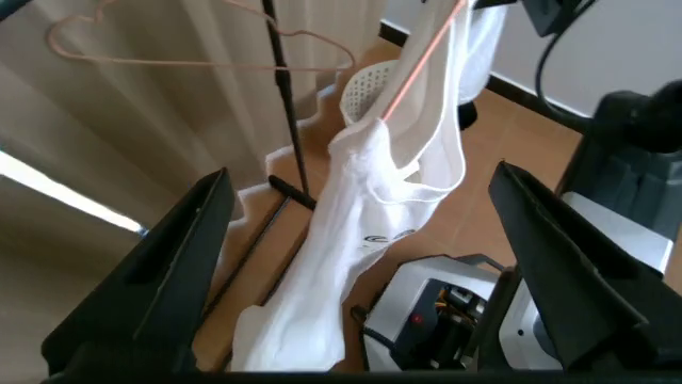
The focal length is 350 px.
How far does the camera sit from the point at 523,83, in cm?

It's about 159.3 cm away.

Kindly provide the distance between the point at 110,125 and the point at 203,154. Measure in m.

roughly 0.341 m

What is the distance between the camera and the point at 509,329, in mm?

About 444 mm from the camera.

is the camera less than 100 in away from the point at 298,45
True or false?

True

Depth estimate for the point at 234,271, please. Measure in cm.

Depth: 138.9 cm.

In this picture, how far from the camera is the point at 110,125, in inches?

Estimated at 28.8 in.

